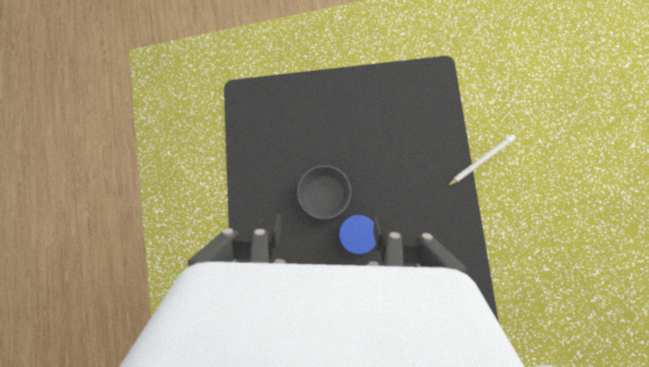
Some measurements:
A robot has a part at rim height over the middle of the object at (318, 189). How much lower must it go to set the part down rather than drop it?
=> ~21 mm
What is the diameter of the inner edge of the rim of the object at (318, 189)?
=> ~67 mm
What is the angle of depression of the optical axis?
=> ~80°
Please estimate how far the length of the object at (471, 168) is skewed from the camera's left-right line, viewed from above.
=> ~36°
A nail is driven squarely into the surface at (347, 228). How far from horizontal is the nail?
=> ~90°
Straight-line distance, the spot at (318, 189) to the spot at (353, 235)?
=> ~81 mm
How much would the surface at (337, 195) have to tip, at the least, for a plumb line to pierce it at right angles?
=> ~0°
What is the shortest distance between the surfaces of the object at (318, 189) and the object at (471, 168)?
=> ~135 mm
